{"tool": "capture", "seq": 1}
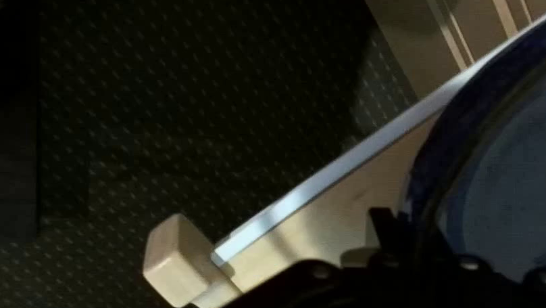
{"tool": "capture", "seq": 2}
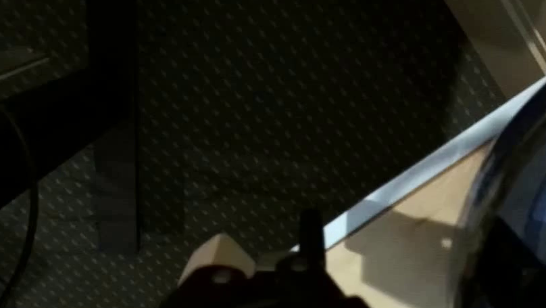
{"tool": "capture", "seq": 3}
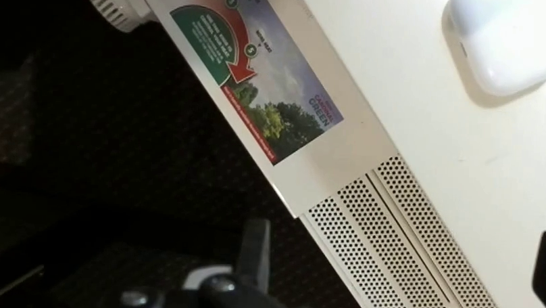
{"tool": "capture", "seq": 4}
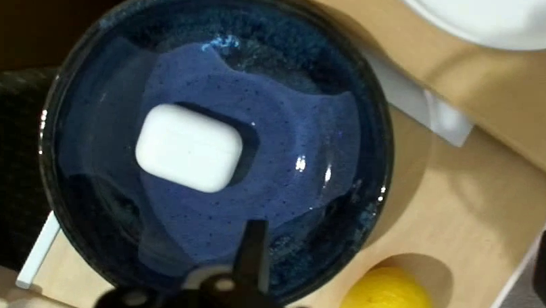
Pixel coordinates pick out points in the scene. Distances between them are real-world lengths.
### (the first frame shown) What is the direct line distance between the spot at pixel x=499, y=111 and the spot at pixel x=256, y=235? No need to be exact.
About 5 inches

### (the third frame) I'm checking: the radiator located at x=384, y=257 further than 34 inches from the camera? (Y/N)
N

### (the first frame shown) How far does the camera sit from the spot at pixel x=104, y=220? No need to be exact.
About 38 inches

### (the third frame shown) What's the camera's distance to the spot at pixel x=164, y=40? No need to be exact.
About 42 inches

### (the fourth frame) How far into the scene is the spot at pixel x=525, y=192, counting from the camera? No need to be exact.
About 16 inches

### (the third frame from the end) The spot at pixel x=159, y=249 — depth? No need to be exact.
About 40 inches

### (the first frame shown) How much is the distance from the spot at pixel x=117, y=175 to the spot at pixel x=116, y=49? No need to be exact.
About 9 inches

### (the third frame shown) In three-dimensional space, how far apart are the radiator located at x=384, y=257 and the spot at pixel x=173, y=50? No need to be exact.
About 30 inches

